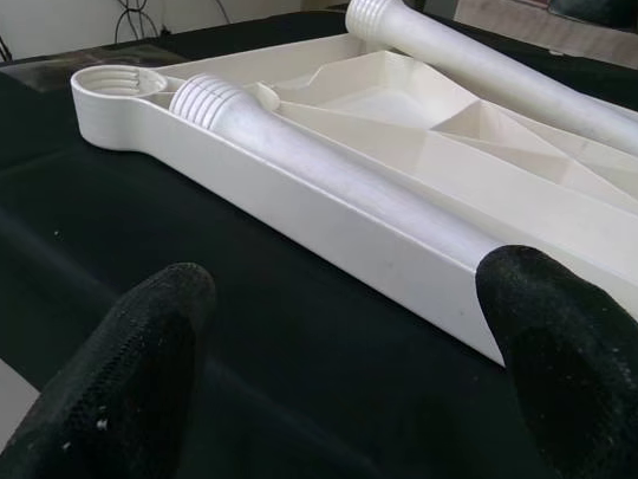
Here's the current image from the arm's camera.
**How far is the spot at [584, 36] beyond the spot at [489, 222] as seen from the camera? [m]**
My estimate is 0.908 metres.

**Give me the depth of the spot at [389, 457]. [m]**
The camera is 0.162 metres from the spot at [389, 457].

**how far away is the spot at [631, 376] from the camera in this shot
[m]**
Roughly 0.063 metres from the viewpoint.

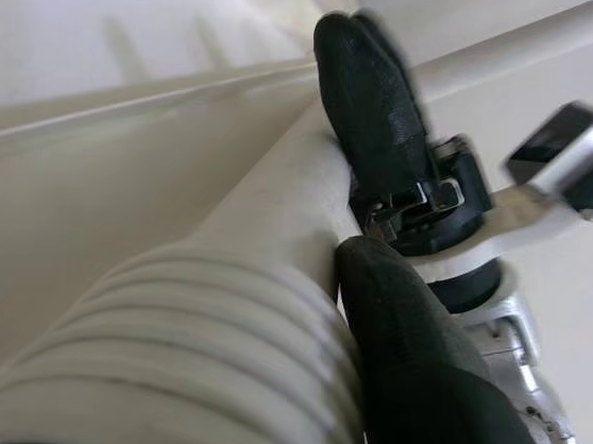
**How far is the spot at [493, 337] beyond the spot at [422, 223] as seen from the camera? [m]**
My estimate is 0.039 metres.

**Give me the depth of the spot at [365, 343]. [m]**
The camera is 0.071 metres from the spot at [365, 343].

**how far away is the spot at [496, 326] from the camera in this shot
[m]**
Roughly 0.215 metres from the viewpoint.

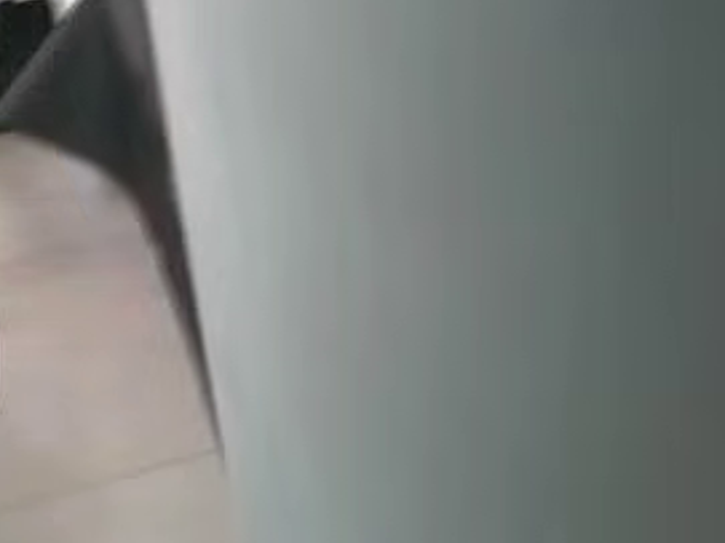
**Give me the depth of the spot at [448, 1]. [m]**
The camera is 0.098 metres from the spot at [448, 1].

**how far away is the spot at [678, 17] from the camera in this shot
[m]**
Roughly 0.088 metres from the viewpoint.

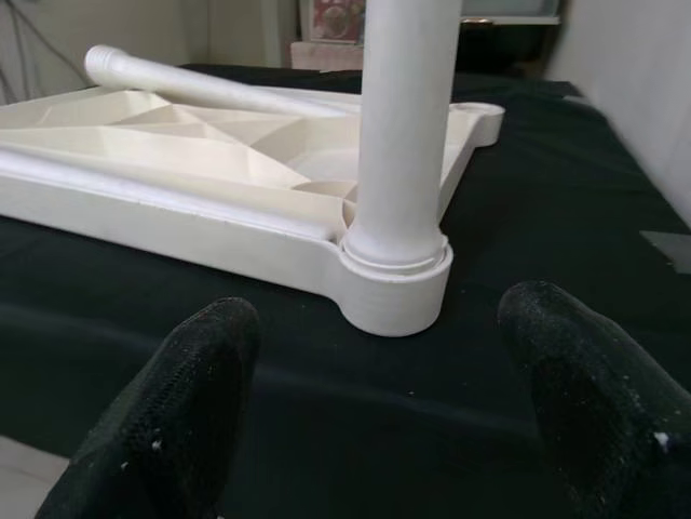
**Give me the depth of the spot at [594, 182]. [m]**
The camera is 0.391 metres from the spot at [594, 182].

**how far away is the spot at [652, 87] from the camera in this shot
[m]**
Roughly 0.479 metres from the viewpoint.

